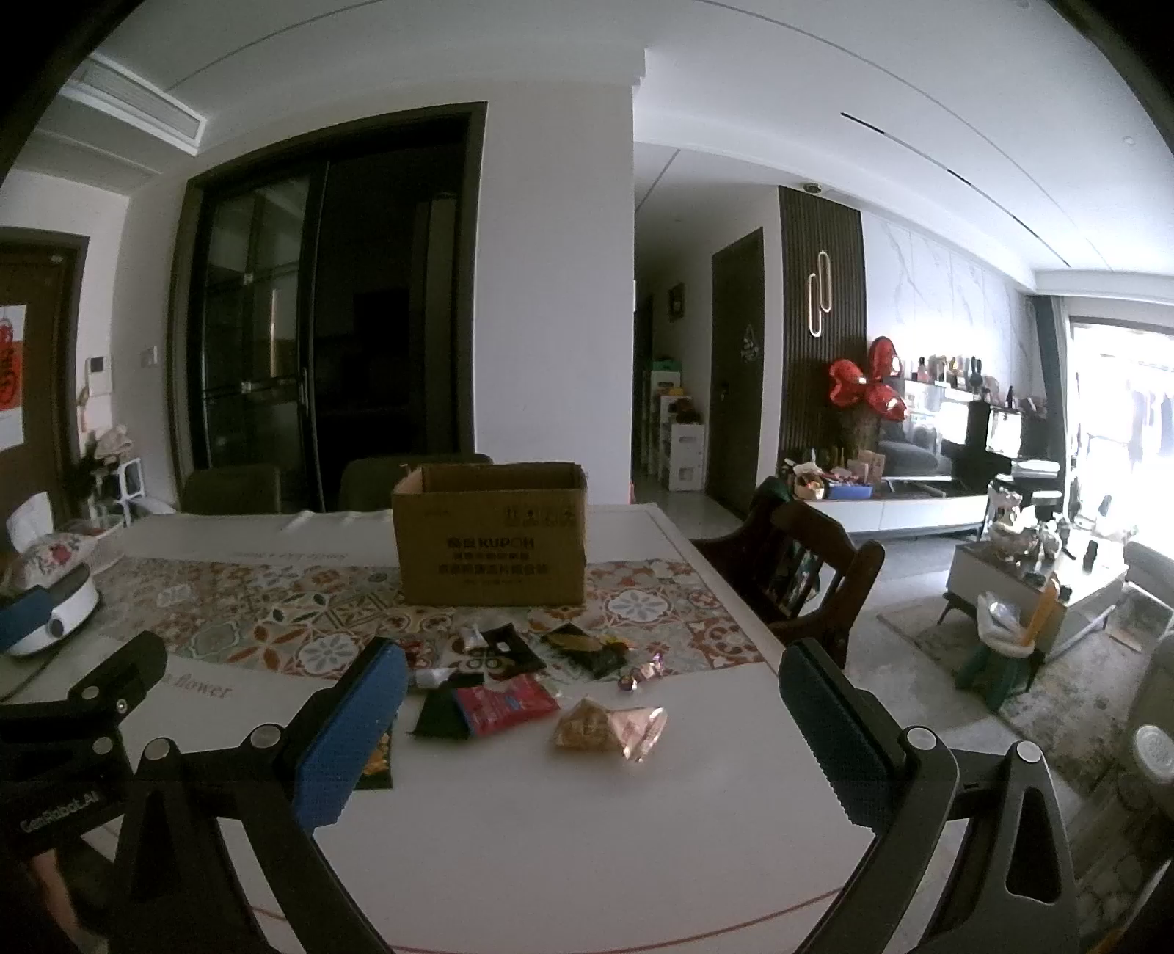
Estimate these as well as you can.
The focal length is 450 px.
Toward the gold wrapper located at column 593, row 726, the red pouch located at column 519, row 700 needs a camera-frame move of 0.061 metres right, 0.002 metres down and 0.041 metres back.
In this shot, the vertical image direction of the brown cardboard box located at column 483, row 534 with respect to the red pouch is up.
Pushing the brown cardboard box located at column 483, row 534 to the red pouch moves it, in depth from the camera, closer
